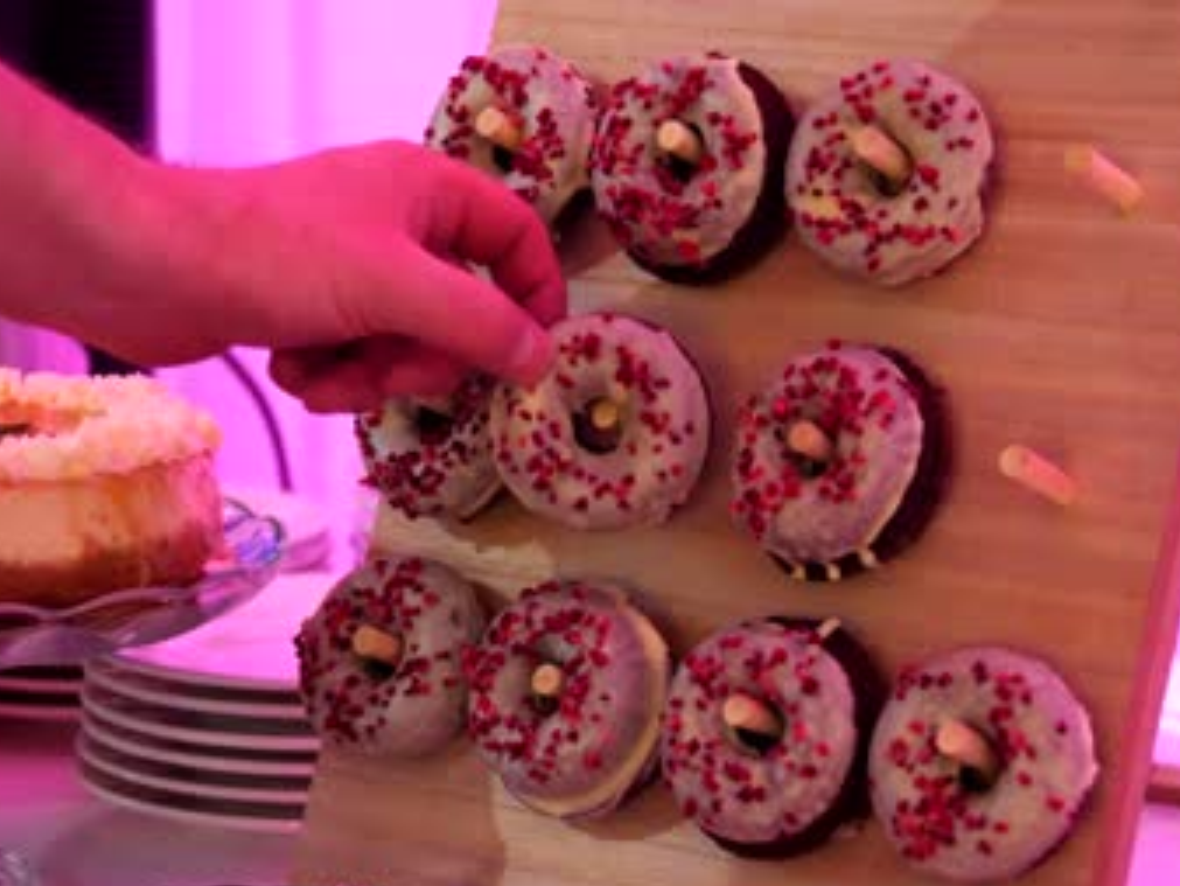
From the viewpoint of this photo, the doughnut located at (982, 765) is 45.2 inches away.
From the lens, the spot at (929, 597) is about 47.2 inches away.
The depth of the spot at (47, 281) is 45.2 inches.
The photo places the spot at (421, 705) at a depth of 50.1 inches.
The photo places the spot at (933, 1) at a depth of 48.9 inches.
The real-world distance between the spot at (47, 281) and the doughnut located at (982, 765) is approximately 14.5 inches.
